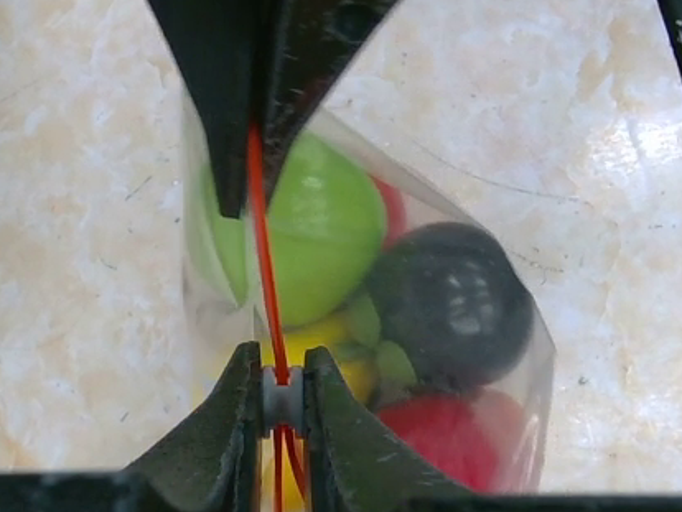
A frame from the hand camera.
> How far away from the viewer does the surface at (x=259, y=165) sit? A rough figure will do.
0.14 meters
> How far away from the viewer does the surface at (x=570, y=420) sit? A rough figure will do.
0.34 meters
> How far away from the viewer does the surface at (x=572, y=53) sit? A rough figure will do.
0.38 meters
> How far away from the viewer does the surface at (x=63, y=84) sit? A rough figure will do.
0.46 meters
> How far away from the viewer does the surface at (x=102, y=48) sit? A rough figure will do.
0.46 meters
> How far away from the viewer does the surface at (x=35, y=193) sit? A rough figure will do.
0.45 meters
